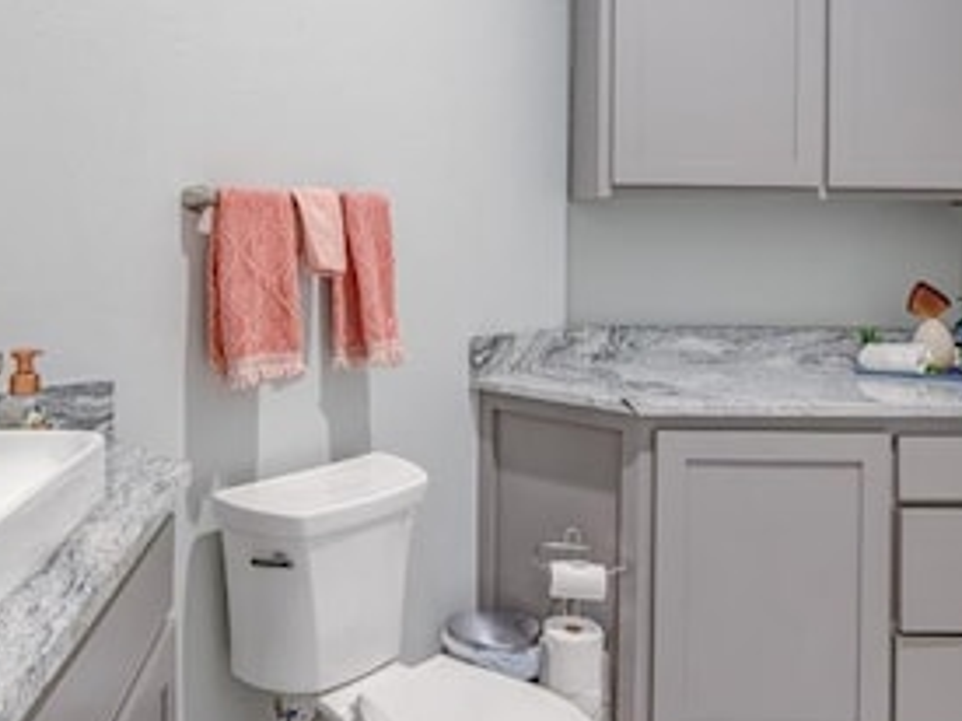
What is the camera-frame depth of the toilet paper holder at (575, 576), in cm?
215.2
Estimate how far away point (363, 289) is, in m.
1.91
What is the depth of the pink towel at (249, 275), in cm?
173.8
